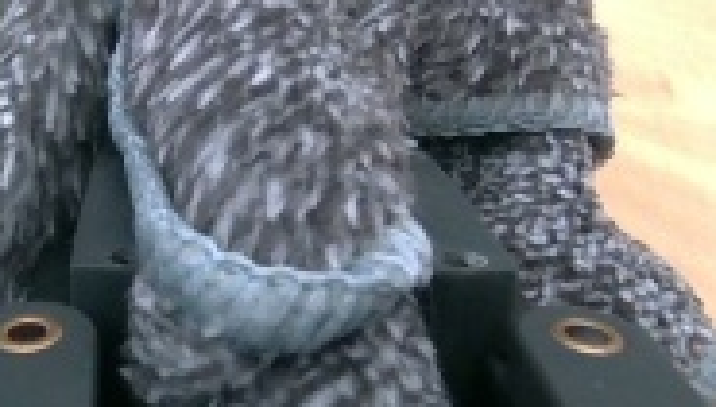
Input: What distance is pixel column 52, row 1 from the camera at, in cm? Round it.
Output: 9cm
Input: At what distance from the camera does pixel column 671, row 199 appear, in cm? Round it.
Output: 25cm
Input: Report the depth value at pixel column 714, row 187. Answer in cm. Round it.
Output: 26cm
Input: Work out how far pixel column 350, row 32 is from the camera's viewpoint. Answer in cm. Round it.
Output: 9cm
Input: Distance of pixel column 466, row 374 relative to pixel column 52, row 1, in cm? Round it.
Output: 6cm
